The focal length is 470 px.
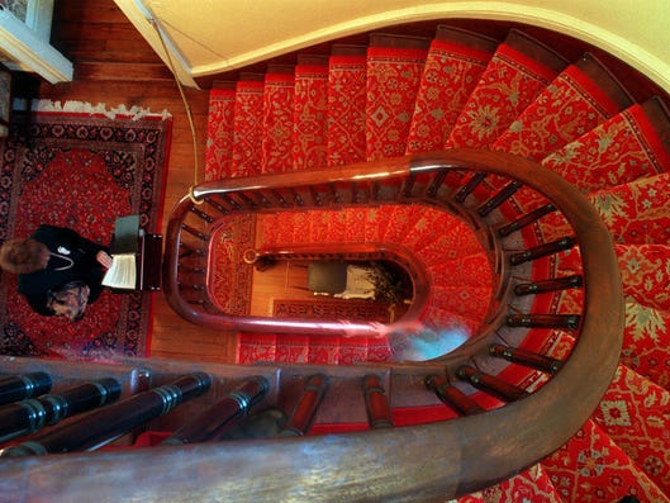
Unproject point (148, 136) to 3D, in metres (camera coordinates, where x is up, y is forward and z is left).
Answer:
(0.91, 3.74, 1.47)

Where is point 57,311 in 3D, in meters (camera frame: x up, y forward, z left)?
(-0.38, 3.02, 1.76)

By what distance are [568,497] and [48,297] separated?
9.76 feet

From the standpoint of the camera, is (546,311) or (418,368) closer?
(418,368)

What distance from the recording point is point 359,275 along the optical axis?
4.10 m

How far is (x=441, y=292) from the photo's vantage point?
10.9 feet

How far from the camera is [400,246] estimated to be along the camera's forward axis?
3.50 m

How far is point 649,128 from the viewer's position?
198cm

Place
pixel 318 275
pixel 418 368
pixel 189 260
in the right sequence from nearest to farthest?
pixel 418 368 → pixel 189 260 → pixel 318 275

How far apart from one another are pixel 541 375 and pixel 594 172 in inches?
36.1

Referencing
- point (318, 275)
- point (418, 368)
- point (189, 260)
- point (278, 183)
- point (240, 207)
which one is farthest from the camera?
point (318, 275)

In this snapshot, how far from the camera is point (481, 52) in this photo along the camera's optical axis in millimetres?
2469

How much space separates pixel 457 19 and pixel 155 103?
245 centimetres

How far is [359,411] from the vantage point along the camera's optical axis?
145 centimetres

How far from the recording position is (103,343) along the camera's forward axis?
3.75m

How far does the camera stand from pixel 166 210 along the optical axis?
3.74m

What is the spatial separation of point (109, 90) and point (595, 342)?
12.9 feet

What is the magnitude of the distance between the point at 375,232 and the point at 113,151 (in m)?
2.19

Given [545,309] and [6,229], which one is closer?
[545,309]

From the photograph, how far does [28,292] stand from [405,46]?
2677 mm

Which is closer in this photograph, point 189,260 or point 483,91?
point 483,91

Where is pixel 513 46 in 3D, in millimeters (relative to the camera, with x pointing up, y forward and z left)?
(1012, 2299, -882)

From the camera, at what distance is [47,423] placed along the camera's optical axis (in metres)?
0.96
